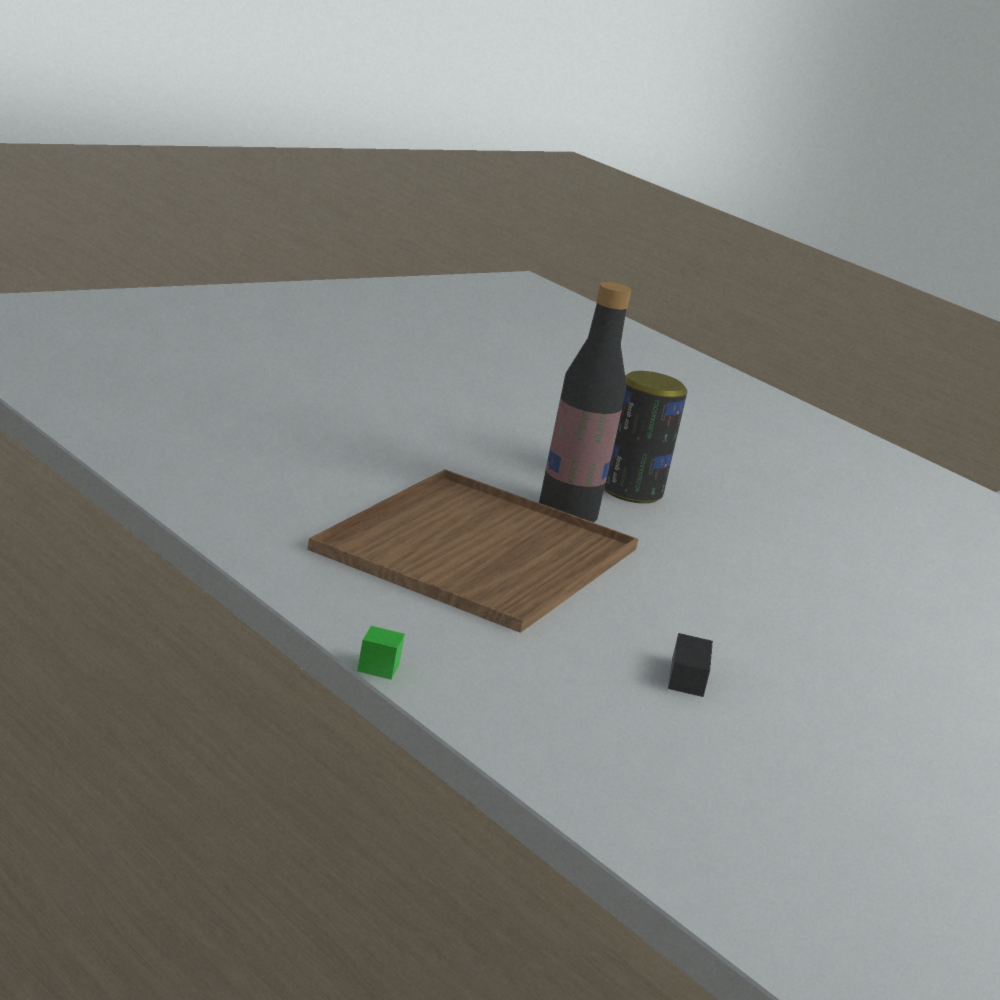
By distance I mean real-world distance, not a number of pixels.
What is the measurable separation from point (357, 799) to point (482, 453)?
993mm

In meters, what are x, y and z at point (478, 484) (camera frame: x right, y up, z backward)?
(-0.021, 0.015, -1.812)

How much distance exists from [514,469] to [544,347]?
453mm

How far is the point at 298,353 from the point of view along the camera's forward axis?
211.7 cm

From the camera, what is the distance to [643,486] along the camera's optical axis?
6.101 ft

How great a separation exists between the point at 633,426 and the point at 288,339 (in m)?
0.509

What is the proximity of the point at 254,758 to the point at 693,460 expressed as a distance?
1077mm

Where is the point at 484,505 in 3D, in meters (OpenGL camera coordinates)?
(-0.015, -0.005, -1.781)

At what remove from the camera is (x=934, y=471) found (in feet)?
7.029

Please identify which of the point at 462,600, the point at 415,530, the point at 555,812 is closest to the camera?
the point at 555,812

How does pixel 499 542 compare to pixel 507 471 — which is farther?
pixel 507 471

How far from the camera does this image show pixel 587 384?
5.697 feet

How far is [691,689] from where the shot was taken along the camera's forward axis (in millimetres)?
1490

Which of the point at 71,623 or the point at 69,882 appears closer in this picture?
the point at 69,882

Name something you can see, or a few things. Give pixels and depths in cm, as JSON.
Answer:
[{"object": "block", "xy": [690, 665], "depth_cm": 148.3}, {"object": "can", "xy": [645, 437], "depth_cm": 184.0}]

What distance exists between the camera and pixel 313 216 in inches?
236.26

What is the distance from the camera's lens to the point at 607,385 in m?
1.737

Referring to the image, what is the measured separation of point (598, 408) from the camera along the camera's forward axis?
174.3 cm
